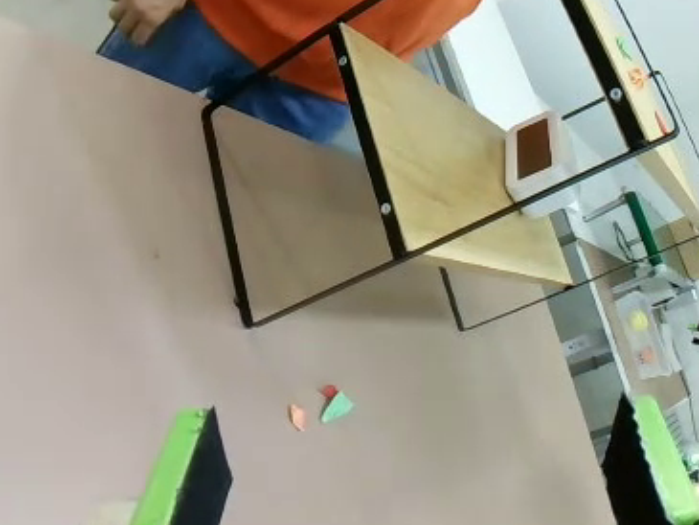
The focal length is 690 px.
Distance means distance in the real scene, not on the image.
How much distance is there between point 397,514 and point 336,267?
0.844ft

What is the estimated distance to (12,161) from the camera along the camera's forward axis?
43.8 cm

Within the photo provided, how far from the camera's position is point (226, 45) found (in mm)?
728

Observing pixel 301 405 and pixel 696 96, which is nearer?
pixel 301 405

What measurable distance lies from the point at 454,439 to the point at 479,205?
286mm

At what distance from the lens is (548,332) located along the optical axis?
1.186 metres

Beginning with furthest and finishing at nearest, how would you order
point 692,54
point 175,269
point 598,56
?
point 692,54 → point 175,269 → point 598,56

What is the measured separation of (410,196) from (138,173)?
0.716 feet

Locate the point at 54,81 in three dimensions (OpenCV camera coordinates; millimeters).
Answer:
(-232, -139, 496)

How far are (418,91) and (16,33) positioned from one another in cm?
36.0

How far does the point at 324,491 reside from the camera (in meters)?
0.555

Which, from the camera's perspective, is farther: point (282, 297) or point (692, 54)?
point (692, 54)

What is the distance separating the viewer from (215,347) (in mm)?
529

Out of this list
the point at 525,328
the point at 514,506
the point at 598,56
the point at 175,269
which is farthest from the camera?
the point at 525,328

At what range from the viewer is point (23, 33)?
486 millimetres

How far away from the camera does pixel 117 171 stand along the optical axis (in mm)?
520

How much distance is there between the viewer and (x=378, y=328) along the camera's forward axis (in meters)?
0.733

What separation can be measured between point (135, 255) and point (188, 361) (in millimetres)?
88

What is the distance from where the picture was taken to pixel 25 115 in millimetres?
461

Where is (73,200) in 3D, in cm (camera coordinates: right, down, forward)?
(-19.9, -4.4, 47.1)

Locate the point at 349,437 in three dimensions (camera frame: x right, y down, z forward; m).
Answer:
(-0.001, 0.159, 0.611)

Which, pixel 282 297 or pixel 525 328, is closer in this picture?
pixel 282 297

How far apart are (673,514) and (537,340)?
106.3 cm
